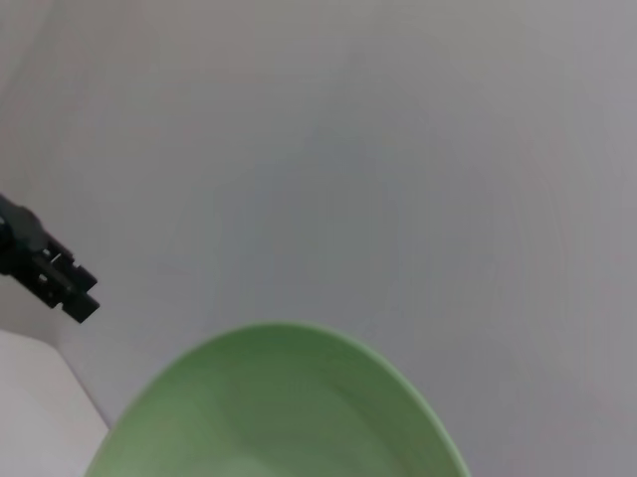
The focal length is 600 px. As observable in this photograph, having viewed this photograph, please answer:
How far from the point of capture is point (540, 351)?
18.87 inches

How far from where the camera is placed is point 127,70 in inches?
35.46

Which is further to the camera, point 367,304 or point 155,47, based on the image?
point 155,47

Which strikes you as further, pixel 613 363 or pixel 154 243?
pixel 154 243

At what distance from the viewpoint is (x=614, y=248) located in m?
0.467

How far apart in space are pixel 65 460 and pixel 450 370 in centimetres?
42.2

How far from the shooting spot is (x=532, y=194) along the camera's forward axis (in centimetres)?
51.3

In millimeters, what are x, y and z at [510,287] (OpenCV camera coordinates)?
(154, 40, 506)

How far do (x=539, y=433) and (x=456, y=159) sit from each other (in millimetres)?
249

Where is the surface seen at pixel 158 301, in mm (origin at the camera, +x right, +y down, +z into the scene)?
(-217, 80, 787)

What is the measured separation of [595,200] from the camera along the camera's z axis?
0.482 metres

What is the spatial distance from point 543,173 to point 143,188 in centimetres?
54.6

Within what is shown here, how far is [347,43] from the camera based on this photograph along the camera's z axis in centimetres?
66.7

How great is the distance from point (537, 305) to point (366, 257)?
0.574 feet

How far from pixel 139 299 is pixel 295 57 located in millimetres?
378

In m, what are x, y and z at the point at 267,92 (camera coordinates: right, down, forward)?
(-0.070, -0.178, 0.728)

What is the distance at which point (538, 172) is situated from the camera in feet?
1.689

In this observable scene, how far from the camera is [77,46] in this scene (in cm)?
99.6

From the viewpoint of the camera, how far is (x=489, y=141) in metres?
0.548

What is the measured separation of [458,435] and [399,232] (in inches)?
7.58
